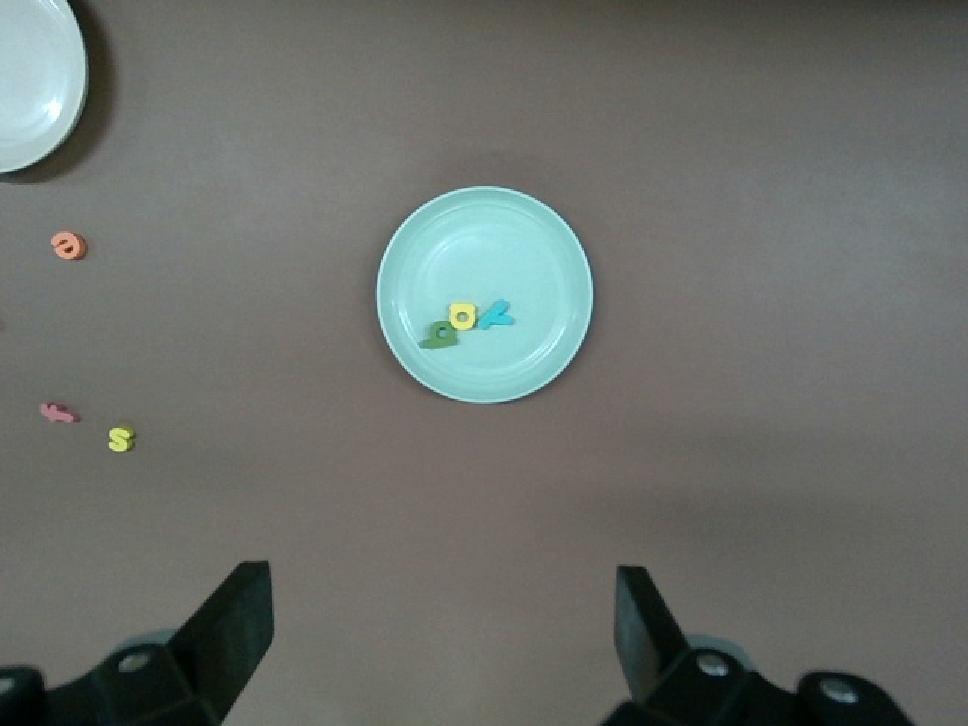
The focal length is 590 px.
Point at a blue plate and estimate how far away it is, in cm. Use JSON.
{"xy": [481, 245], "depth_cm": 54.8}
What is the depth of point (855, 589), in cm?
59.7
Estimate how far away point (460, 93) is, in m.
0.533
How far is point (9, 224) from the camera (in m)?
0.563
